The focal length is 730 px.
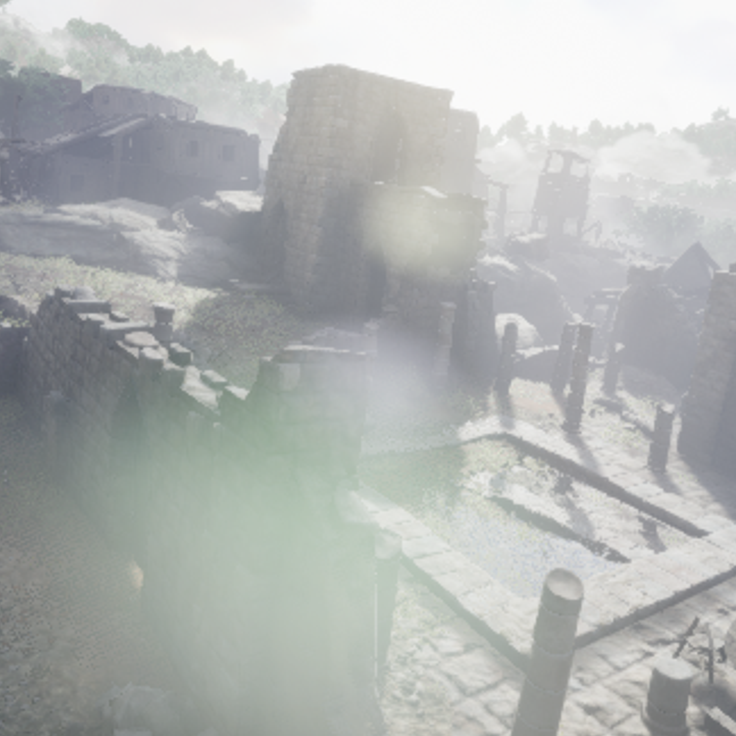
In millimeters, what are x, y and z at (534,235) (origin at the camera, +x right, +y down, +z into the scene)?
(10749, -8666, 45525)

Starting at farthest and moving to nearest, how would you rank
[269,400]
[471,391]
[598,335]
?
[598,335] > [471,391] > [269,400]

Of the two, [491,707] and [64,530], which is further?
[64,530]

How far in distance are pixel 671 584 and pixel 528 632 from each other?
165 inches

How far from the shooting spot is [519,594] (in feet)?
51.9

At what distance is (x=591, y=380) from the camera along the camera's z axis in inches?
1370

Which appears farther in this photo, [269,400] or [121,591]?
[121,591]

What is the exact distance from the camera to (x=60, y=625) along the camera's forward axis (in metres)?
12.1

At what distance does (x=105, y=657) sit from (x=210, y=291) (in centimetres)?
2059

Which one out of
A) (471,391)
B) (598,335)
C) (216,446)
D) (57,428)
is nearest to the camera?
(216,446)

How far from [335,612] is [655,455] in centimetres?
1800

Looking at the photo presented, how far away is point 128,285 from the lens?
29280 mm

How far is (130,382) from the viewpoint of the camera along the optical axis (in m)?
12.6

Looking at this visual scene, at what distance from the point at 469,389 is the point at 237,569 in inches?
776

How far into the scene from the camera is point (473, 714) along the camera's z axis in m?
11.9

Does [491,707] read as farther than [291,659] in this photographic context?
Yes

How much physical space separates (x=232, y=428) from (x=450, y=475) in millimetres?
13240

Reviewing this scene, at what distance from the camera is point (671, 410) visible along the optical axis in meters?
22.9

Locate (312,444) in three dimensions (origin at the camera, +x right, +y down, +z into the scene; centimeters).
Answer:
(-63, 84, 865)

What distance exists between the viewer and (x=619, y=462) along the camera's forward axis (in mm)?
23750

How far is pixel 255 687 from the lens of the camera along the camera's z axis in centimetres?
926

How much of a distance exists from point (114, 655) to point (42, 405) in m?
8.09

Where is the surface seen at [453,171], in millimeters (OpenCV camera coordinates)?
(5658, -13117, 46720)
